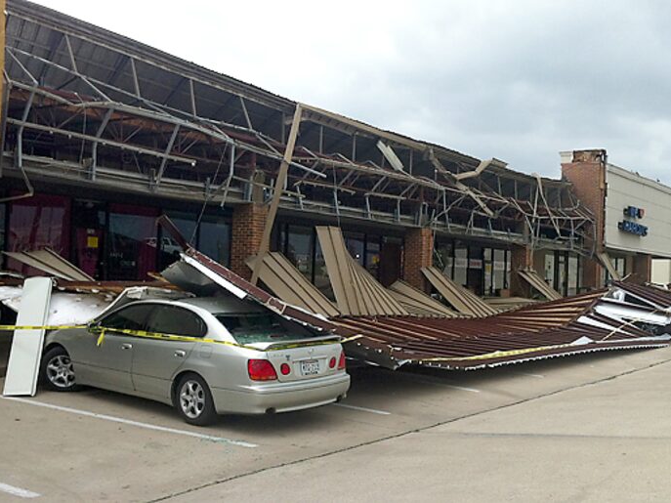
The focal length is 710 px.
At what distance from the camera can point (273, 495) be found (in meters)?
5.67

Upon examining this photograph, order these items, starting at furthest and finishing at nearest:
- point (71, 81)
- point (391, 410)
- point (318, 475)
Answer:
point (71, 81)
point (391, 410)
point (318, 475)

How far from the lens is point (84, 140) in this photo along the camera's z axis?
11.7 metres

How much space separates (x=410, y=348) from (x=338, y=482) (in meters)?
4.74

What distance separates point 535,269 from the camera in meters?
29.6

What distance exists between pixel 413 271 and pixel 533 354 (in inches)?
302

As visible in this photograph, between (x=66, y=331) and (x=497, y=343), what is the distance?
7500 millimetres

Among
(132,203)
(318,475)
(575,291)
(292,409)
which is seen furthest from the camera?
(575,291)

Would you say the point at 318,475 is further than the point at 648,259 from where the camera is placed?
No

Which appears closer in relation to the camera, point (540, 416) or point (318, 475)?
point (318, 475)

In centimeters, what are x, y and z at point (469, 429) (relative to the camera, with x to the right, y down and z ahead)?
(158, 210, 834)

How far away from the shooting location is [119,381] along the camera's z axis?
28.5 feet

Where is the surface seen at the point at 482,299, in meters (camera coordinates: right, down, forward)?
(4.86, 1.58, 23.26)

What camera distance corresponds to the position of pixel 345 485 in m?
5.91

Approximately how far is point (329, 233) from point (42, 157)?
20.3 ft

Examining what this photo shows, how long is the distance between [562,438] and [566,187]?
931 inches

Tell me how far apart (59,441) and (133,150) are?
6.20 metres

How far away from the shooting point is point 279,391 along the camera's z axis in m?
7.58

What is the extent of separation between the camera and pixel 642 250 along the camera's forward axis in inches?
1341

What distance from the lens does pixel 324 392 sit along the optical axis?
812 cm

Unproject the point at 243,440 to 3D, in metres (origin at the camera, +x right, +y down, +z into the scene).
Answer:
(-0.97, 1.99, 7.53)

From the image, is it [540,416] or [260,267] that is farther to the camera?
[260,267]

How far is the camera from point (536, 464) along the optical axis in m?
6.37
